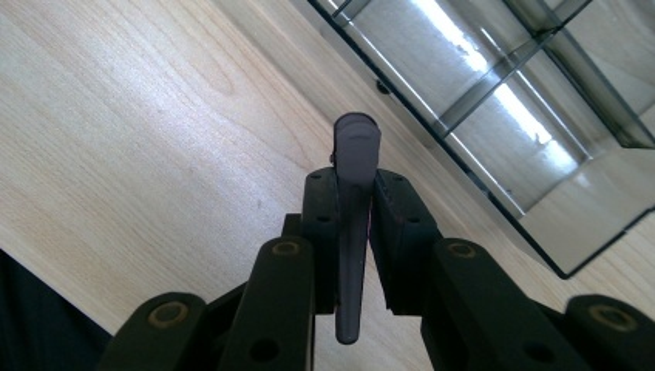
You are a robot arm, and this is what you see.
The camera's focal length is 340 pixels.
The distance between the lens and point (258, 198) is 0.156 meters.
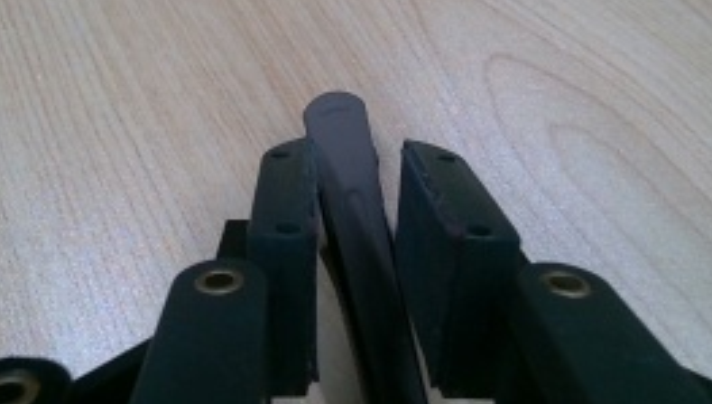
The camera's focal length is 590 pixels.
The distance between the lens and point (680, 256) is 0.111 meters.
